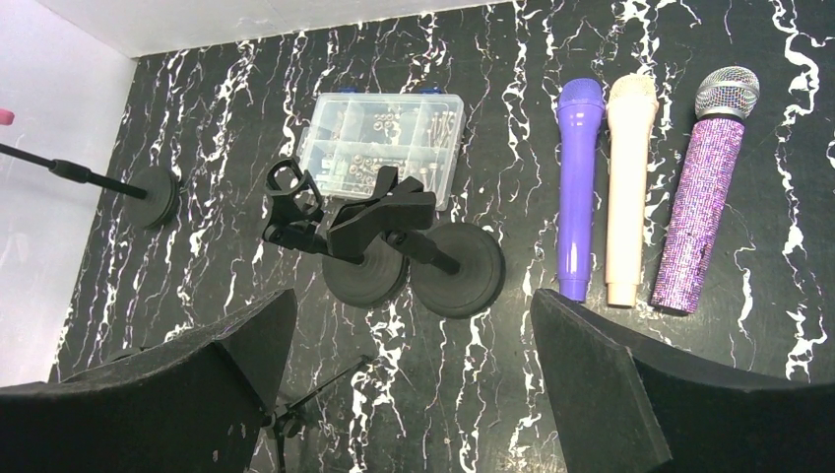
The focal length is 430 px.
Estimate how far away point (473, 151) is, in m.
0.519
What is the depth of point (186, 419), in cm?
7.9
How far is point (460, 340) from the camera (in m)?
0.474
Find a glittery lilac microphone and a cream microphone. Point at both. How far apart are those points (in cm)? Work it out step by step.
Glittery lilac microphone: at (704, 196), depth ≈ 38.4 cm
Cream microphone: at (631, 186), depth ≈ 41.7 cm
Difference across the image ≈ 5.2 cm
Depth difference = 41.7 - 38.4 = 3.3 cm
Total distance = sqrt(difference across the image^2 + depth difference^2) = sqrt(5.2^2 + 3.3^2) = 6.2 cm
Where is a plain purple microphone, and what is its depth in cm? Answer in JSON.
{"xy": [577, 186], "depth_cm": 43.4}
